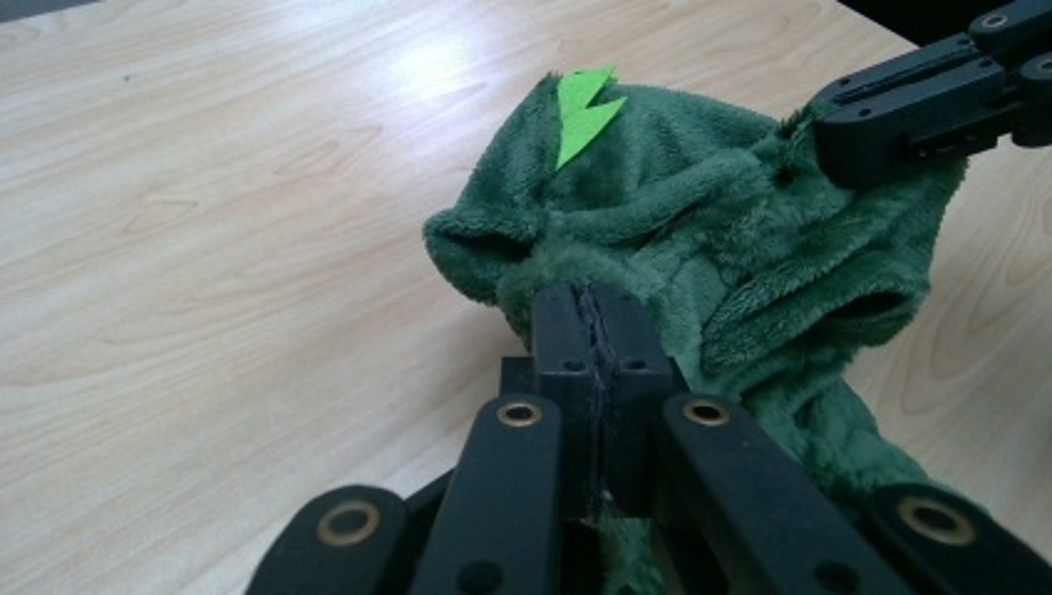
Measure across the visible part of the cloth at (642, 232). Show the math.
Actual span ≈ 12.9 cm
Endpoints: (476, 169), (898, 329)
Span in the image = √((898 − 476)² + (329 − 169)²) = 451 px
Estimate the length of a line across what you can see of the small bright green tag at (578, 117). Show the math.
Actual span ≈ 1.5 cm
Endpoints: (560, 117), (610, 118)
Span in the image = √((610 − 560)² + (118 − 117)²) = 50 px
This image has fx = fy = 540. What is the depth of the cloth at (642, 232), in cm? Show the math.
Distance from the camera = focal length × actual span ÷ span in the image = 540 × 12.9 ÷ 451 = 15.4 cm
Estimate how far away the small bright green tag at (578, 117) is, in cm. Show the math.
Distance from the camera = focal length × actual span ÷ span in the image = 540 × 1.5 ÷ 50 = 16.2 cm
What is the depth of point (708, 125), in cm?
16.2
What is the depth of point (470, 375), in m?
0.219
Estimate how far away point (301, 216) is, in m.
0.254
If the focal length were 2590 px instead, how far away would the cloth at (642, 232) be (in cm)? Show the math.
Distance from the camera = focal length × actual span ÷ span in the image = 2590 × 12.9 ÷ 451 = 74.1 cm
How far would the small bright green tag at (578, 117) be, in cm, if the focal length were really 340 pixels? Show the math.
Distance from the camera = focal length × actual span ÷ span in the image = 340 × 1.5 ÷ 50 = 10.2 cm
